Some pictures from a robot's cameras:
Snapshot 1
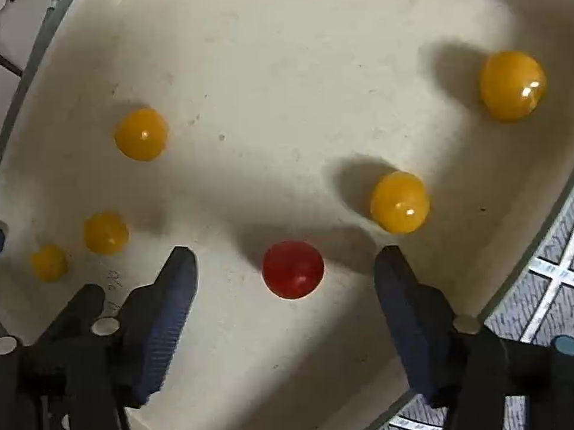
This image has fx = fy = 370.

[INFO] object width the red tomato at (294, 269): 2.2cm
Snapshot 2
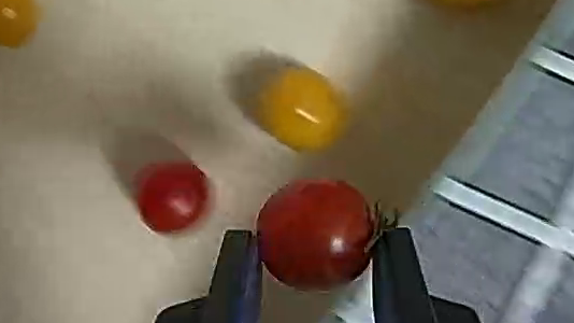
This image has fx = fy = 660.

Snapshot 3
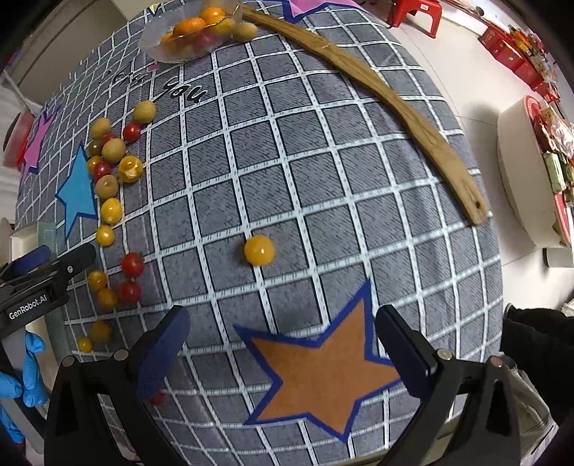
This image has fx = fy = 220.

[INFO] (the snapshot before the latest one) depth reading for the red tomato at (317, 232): 11.6cm
